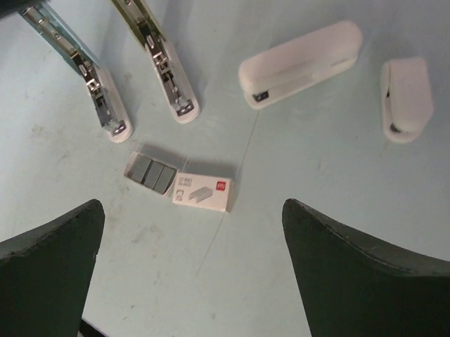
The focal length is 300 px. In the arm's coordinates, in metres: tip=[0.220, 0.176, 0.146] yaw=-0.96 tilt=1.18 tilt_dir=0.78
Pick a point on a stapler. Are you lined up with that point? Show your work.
Stapler: pixel (299, 63)
Spot straight below the gripper: (251, 225)
Offset right in the picture ≈ 0.056 m
Offset up in the picture ≈ 0.125 m
Picture right, in the arm's axes = (cos(yaw), sin(yaw)) = (cos(-0.96), sin(-0.96)) = (0.574, -0.819)
Picture up, in the arm's axes = (-sin(yaw), cos(yaw)) = (0.819, 0.574)
Move = offset right · picture right + offset up · picture up = 0.056 · (0.574, -0.819) + 0.125 · (0.819, 0.574) = (0.135, 0.026) m
Target = tip + move = (0.220, 0.176) + (0.135, 0.026) = (0.355, 0.202) m
Length of the move = √(0.135² + 0.026²) = 0.137 m
Lined up (within 0.02 m)? 0.137 ≥ 0.02, so no
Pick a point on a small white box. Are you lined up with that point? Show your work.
Small white box: pixel (202, 191)
Spot straight below the gripper: (251, 225)
Offset right in the picture ≈ -0.041 m
Offset up in the picture ≈ 0.031 m
Picture right, in the arm's axes = (cos(yaw), sin(yaw)) = (cos(-0.96), sin(-0.96)) = (0.574, -0.819)
Picture up, in the arm's axes = (-sin(yaw), cos(yaw)) = (0.819, 0.574)
Move = offset right · picture right + offset up · picture up = -0.041 · (0.574, -0.819) + 0.031 · (0.819, 0.574) = (0.002, 0.051) m
Target = tip + move = (0.220, 0.176) + (0.002, 0.051) = (0.222, 0.227) m
Length of the move = √(0.002² + 0.051²) = 0.051 m
Lined up (within 0.02 m)? 0.051 ≥ 0.02, so no
